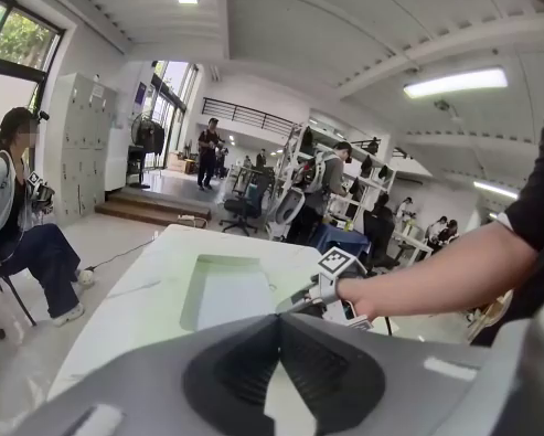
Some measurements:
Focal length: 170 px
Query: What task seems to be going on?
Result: Handling something at a table with hand-held grippers
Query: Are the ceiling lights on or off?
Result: On
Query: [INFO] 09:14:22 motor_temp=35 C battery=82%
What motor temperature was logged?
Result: 35 C
Query: Which of the two, the spot at (220, 296) or the point at (205, 242), is further from the camera?
Result: The point at (205, 242).
Query: What is the depth value of the point at (130, 305) in centimetres?
Result: Approx. 23.3 cm.
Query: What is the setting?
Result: It is a busy indoor workshop or lab with white walls, tables and several people.
